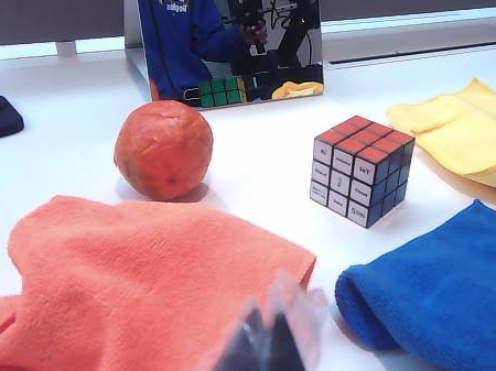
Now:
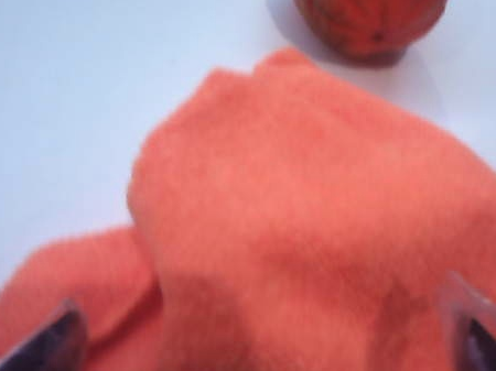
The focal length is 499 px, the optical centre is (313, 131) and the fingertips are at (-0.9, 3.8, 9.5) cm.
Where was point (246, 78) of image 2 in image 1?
[75, 197]
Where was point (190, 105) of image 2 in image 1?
[41, 208]
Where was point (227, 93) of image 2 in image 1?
[62, 202]
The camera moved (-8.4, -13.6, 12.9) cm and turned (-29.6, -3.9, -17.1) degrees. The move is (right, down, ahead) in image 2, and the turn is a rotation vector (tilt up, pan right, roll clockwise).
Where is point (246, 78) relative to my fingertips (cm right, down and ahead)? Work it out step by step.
Same point in image 1: (75, 197)
Lens distortion: small
Without the rotation = (75, 197) rotated by (29.6, 3.9, 17.1) degrees = (124, -142)
Shift in y = -142 - 78 = -220 px
Pixels from centre = -142 - 131 = -273 px
Depth = (focal length * move down - pixels from centre * move ahead) / shift = (499 * (-13.6) - (-273) * 12.9) / (-220) = (-6786.4 - (-3521.7)) / (-220) = -3264.7 / (-220) = 14.8 cm
Right of the camera = (x - centre x) * depth / focal length = (246 - 313) * 14.8 / 499 = -2.0 cm
Down from the camera = (y - centre y) * depth / focal length = (78 - 131) * 14.8 / 499 = -1.6 cm
From the fingertips = (right, down, depth) - fingertips = (-2.0, -1.6, 14.8) - (-0.9, 3.8, 9.5) = (-1.1, -5.4, 5.3) cm
Between the fingers? no
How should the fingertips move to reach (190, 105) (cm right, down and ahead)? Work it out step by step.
Same point in image 1: (41, 208)
Lens distortion: small
Without the rotation = (41, 208) rotated by (29.6, 3.9, 17.1) degrees = (89, -141)
Shift in y = -141 - 105 = -246 px
Pixels from centre = -141 - 131 = -272 px
Depth = (focal length * move down - pixels from centre * move ahead) / shift = (499 * (-13.6) - (-272) * 12.9) / (-246) = (-6786.4 - (-3508.8)) / (-246) = -3277.6 / (-246) = 13.3 cm
Right of the camera = (x - centre x) * depth / focal length = (190 - 313) * 13.3 / 499 = -3.3 cm
Down from the camera = (y - centre y) * depth / focal length = (105 - 131) * 13.3 / 499 = -0.7 cm
From the fingertips = (right, down, depth) - fingertips = (-3.3, -0.7, 13.3) - (-0.9, 3.8, 9.5) = (-2.4, -4.5, 3.8) cm
Between the fingers? no
